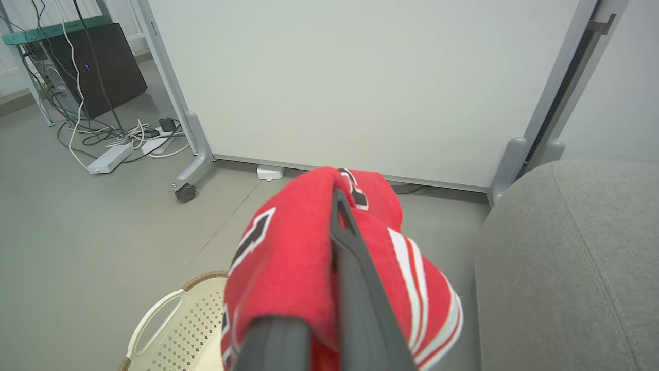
How much greater is the camera distance to pixel column 81, row 107 than to pixel column 210, row 276? (in centimeters)
99.9 centimeters
Find the depth of pixel column 53, row 181. (in centimeters)
100.2 centimeters
Any idea how far pixel column 81, row 107 is from pixel column 202, row 58? (in centimeters)
134.5 centimeters
camera to pixel column 176, row 21 distance pls
(in centimeters)
64.5 centimeters
